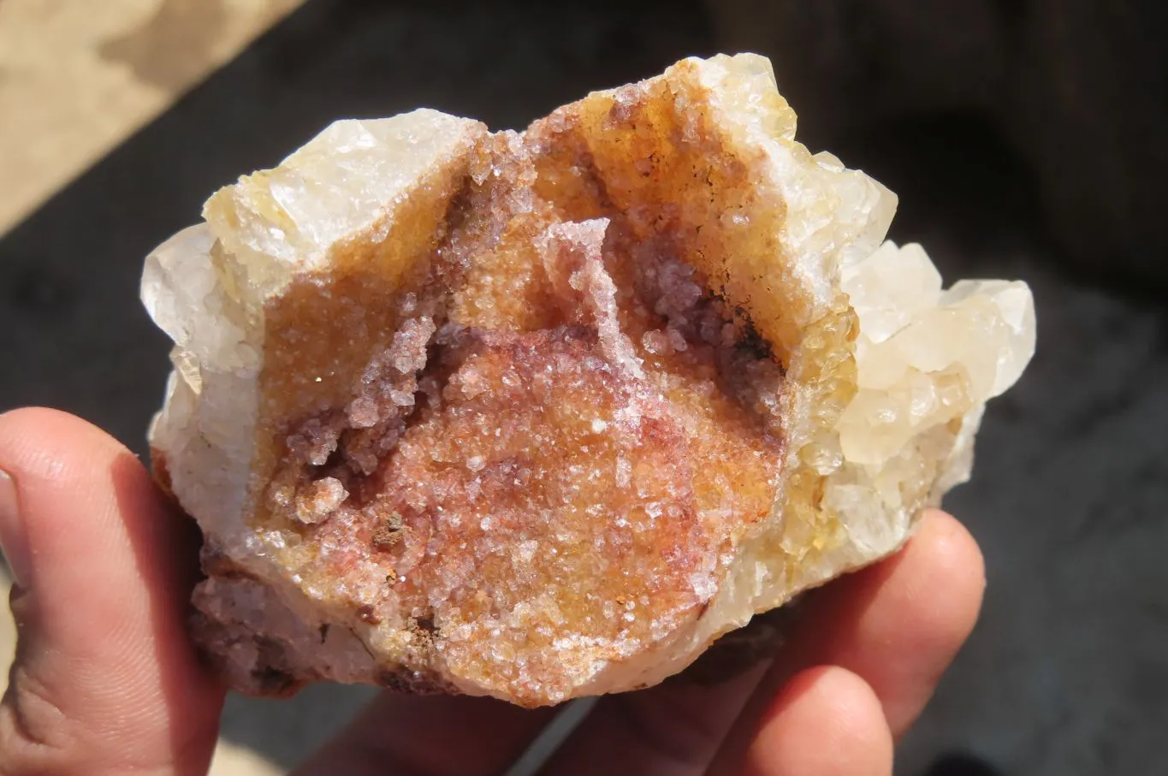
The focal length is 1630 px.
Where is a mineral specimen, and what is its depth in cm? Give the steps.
Position in the image: (556, 392)
Endpoints: (157, 462), (1026, 307)
Size in the image = sqrt((1026 - 157)^2 + (462 - 307)^2) = 883 px
Actual size: about 9.8 cm
Distance from the camera = focal length * actual size / size in the image = 1630 * 9.8 / 883 = 18.1 cm
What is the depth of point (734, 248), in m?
0.18
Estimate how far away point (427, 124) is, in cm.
18.0
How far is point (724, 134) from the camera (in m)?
0.18
